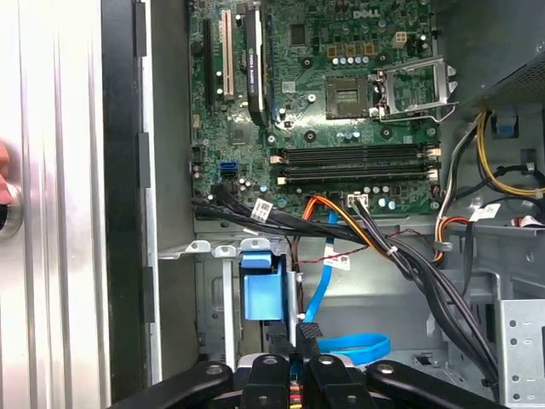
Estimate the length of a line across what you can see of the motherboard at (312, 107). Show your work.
Real size ≈ 21.7 cm
Edge pixels: (192, 107), (410, 107)
Size in the image = 410 − 192 = 218 px
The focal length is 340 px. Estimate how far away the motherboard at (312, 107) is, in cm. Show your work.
Depth = focal length × real size / size in the image = 340 × 21.7 / 218 = 33.8 cm
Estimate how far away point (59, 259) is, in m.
0.371
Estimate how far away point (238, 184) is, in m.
0.337
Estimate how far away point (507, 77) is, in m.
0.237
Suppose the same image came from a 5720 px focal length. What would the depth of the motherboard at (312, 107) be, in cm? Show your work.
Depth = focal length × real size / size in the image = 5720 × 21.7 / 218 = 569.4 cm
